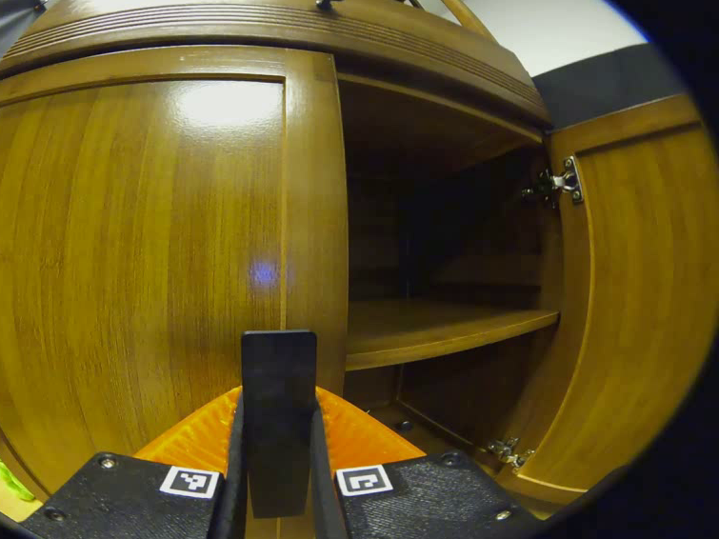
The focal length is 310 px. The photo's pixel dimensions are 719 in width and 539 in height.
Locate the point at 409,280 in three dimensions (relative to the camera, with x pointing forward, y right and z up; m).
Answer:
(0.585, 0.099, -0.024)

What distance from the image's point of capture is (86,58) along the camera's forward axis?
0.267 ft

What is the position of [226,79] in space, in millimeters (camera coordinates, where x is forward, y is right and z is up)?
(124, -65, 119)

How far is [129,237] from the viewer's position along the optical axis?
107 mm

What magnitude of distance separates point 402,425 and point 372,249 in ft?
1.261

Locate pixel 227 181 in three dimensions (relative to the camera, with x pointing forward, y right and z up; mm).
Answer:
(126, -60, 47)

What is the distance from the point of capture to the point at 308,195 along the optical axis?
0.462ft

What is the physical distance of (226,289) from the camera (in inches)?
4.96

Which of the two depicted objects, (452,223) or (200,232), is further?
(452,223)

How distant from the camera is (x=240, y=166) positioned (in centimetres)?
12.8

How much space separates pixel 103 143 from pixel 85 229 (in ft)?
0.171

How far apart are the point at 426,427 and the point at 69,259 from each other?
0.594 m

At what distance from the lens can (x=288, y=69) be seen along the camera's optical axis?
0.445ft

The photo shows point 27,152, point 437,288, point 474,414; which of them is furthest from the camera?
point 437,288

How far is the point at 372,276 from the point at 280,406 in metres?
0.475

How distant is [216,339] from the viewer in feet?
0.406

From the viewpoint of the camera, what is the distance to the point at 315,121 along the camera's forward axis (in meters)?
0.142

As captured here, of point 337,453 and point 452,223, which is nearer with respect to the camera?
point 337,453

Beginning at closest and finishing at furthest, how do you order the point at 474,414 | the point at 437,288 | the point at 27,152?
the point at 27,152 < the point at 474,414 < the point at 437,288

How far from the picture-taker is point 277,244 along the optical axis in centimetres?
13.6

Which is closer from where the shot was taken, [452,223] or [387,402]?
[452,223]

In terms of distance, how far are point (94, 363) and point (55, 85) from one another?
188 mm

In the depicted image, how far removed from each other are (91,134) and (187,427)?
163 millimetres
